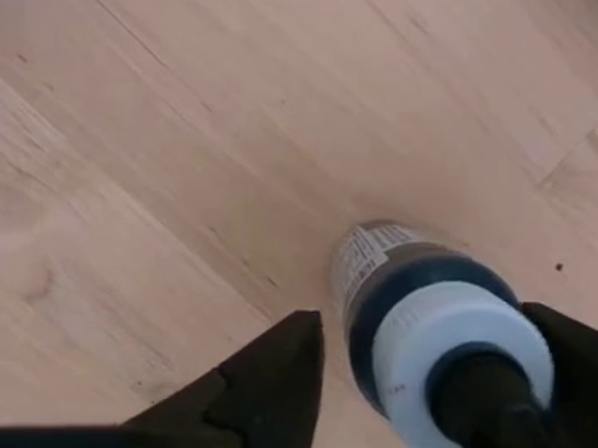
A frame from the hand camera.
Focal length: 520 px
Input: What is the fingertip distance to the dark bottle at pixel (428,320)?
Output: 35 mm
